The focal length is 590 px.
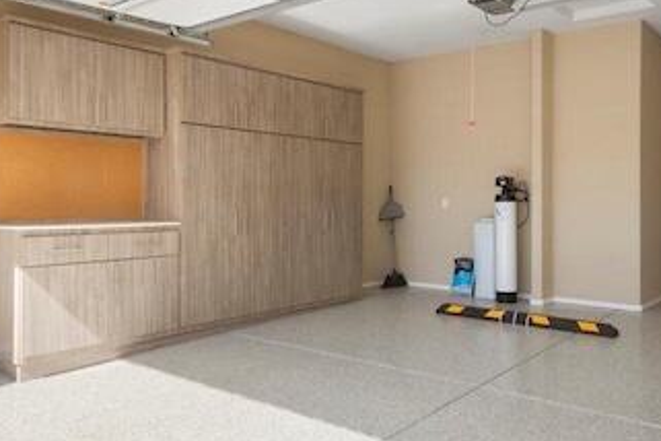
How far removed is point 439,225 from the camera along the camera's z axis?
757cm

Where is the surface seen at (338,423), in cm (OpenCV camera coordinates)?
(6, 109, 326)

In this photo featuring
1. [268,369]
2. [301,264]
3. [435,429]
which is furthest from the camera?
[301,264]

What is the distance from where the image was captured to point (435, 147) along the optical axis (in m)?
7.57

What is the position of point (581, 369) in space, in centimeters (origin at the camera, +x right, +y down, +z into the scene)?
(177, 104, 400)

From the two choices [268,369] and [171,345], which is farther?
[171,345]

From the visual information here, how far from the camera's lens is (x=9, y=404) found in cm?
384

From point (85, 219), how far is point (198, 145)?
1106 millimetres

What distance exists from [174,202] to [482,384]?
3.02 metres

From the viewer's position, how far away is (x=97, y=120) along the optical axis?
16.1 feet

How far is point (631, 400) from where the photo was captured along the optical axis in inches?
133

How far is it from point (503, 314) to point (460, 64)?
10.9ft

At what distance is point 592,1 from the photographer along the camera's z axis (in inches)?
208

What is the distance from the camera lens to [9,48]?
172 inches

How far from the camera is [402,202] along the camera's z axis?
26.0 feet

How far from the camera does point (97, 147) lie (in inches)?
209

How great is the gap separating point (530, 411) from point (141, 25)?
4205 millimetres

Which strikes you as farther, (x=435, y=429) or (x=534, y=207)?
(x=534, y=207)

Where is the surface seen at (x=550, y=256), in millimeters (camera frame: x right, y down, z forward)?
(2505, 405, 6442)

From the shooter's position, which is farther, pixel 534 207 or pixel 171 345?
pixel 534 207

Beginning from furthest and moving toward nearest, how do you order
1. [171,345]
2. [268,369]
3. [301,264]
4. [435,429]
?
[301,264] > [171,345] > [268,369] > [435,429]

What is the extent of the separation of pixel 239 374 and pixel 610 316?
12.2ft

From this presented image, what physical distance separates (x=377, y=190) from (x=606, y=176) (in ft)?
9.60
